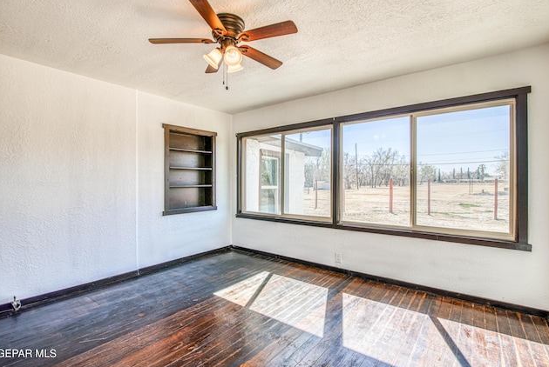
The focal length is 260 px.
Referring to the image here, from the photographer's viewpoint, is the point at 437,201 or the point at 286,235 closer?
the point at 437,201

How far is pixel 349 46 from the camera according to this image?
2.56 m

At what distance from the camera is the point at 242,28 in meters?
2.11

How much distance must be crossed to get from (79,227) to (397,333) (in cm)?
367

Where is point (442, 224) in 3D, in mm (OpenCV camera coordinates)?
(1985, 490, 3116)

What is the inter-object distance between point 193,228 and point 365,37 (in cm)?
372

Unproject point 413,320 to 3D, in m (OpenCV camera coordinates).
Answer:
(1.32, 1.31, 2.51)

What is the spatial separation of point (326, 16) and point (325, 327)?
105 inches

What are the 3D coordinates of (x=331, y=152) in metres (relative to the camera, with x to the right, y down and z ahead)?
(0.85, -0.46, 3.95)

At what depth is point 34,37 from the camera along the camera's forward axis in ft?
7.77

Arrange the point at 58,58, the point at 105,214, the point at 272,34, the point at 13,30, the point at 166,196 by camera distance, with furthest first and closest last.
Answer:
the point at 166,196 > the point at 105,214 > the point at 58,58 > the point at 13,30 > the point at 272,34

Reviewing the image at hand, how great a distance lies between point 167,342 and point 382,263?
2.62 meters

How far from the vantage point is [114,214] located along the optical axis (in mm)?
3538

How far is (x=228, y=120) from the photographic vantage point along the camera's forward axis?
203 inches

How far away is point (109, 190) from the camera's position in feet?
11.5

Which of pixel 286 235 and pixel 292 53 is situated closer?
pixel 292 53

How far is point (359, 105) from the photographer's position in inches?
143

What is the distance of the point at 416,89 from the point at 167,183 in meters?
3.70

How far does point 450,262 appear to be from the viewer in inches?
117

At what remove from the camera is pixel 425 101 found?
314 centimetres

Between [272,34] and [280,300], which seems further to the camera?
[280,300]

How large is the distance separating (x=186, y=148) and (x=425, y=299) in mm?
4086

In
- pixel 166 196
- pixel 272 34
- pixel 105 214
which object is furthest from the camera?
pixel 166 196
